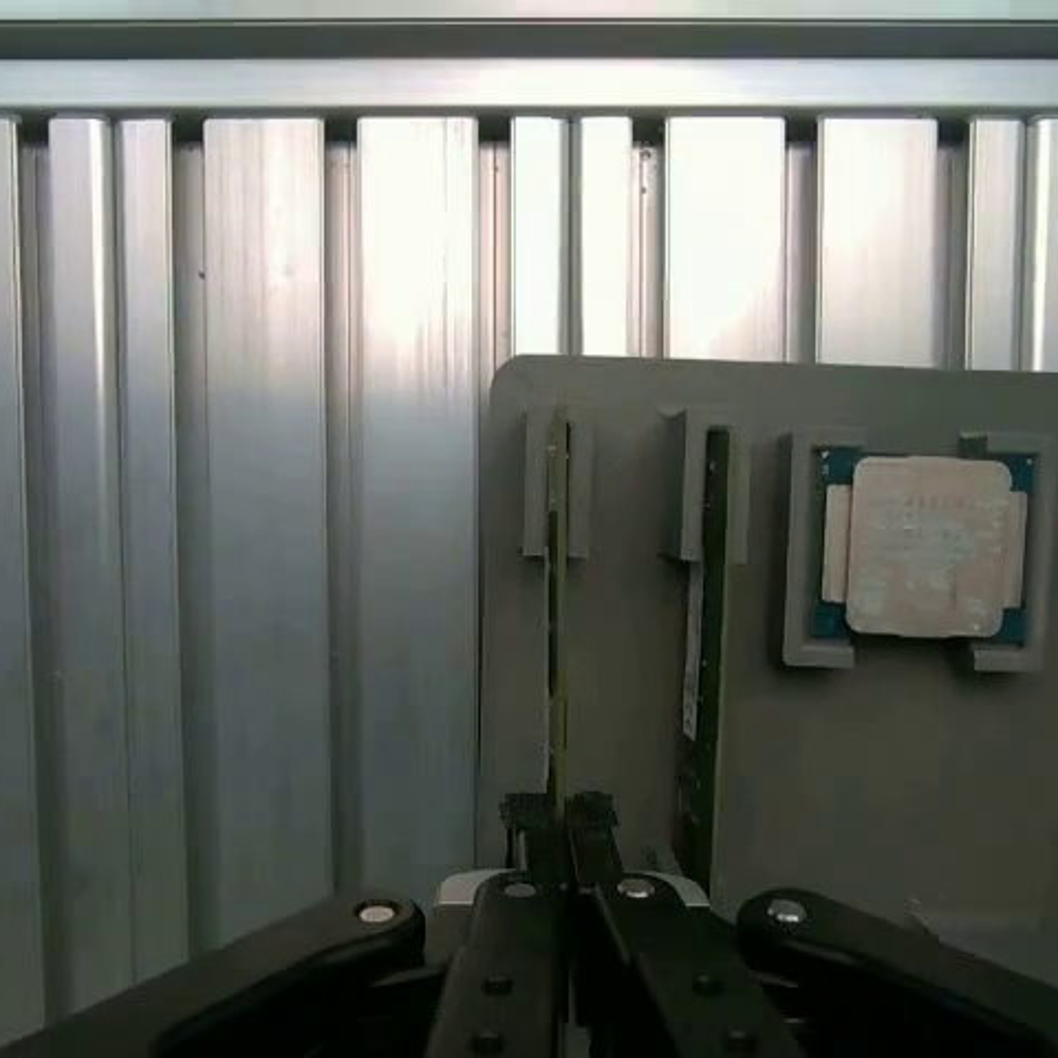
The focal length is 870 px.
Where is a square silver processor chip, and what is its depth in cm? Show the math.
Location: (935, 519)
Endpoints: (930, 638), (938, 457)
Size in the image = √((938 − 930)² + (638 − 457)²) = 181 px
Actual size ≈ 4.3 cm
Distance = focal length × actual size / size in the image = 870 × 4.3 / 181 = 20.7 cm
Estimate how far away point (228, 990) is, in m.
0.082
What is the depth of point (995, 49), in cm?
22.4
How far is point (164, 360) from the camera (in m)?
0.226
